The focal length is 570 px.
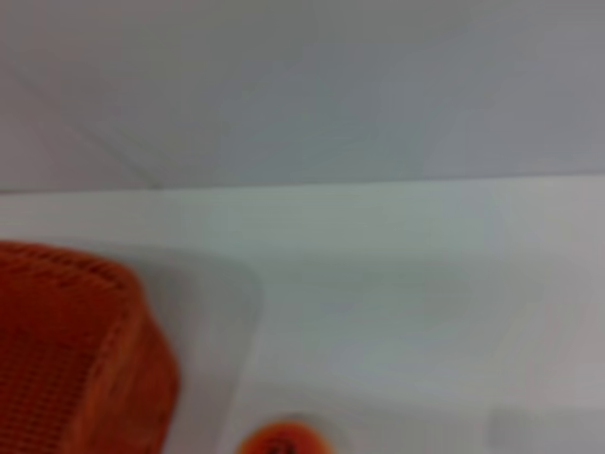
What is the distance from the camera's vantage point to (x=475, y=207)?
0.341 m

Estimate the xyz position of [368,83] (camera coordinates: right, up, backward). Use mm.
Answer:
(29, 71, -281)

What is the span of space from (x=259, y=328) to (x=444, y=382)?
4.71 inches

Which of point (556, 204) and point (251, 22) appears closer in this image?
point (251, 22)

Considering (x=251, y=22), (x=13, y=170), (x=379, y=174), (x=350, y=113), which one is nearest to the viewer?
(x=251, y=22)

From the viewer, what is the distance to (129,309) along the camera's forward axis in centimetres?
28.9

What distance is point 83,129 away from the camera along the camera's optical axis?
1.266 ft

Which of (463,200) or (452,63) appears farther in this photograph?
(463,200)

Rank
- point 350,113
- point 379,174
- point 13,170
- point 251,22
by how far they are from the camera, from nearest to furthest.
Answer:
point 251,22 → point 350,113 → point 379,174 → point 13,170

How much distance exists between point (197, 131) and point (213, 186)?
0.262ft

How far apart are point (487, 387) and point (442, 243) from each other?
0.086 m

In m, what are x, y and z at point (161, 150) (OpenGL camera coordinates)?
(-0.101, 0.053, -0.394)

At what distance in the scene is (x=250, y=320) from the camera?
36.7 cm

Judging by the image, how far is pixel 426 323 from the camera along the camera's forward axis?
321mm

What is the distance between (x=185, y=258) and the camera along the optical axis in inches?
16.25

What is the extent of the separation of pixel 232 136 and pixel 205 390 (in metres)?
0.158

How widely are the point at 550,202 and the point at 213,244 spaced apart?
0.730ft

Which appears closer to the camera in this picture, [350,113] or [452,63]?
[452,63]

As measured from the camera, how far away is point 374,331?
330 millimetres

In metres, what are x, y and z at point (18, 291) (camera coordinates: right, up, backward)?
(-0.193, -0.042, -0.385)

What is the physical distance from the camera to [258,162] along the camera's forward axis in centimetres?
38.2

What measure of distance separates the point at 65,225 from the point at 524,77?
38.0 cm

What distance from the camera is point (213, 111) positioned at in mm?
332
